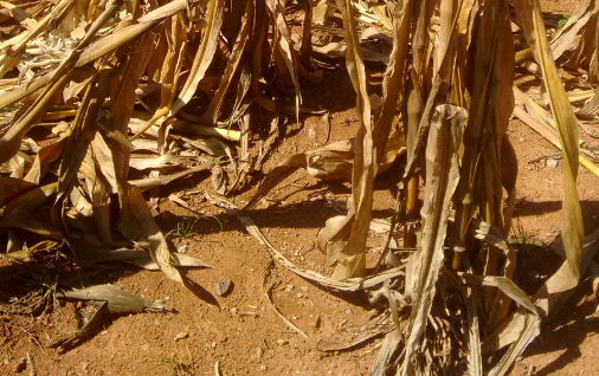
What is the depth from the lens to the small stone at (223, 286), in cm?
247.1
